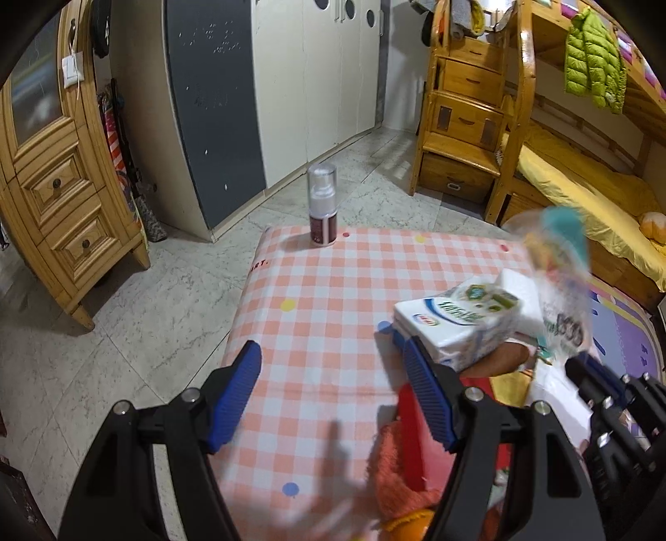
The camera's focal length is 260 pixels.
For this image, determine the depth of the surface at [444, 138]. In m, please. 1.173 meters
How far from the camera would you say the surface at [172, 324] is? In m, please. 0.715 meters
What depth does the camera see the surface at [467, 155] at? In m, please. 1.039 meters
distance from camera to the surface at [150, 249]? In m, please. 0.959 meters
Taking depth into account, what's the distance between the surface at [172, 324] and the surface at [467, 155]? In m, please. 1.463 meters
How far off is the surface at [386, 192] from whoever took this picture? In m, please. 1.260 meters
